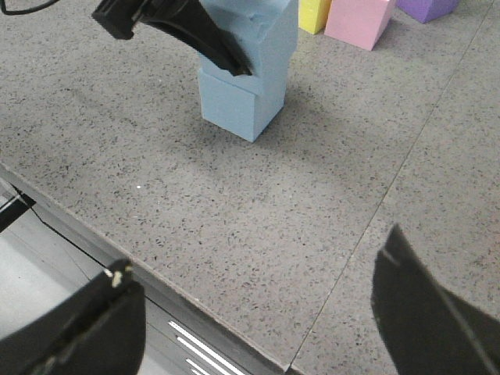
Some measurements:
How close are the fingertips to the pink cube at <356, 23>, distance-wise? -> 39.6 cm
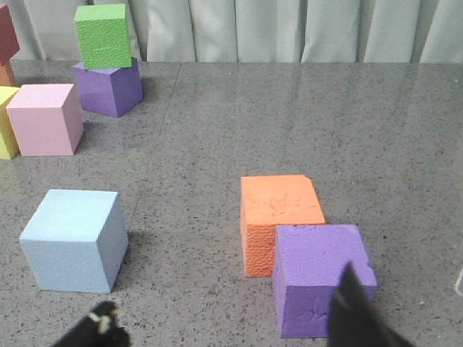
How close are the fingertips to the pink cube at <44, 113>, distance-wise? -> 43.8 cm
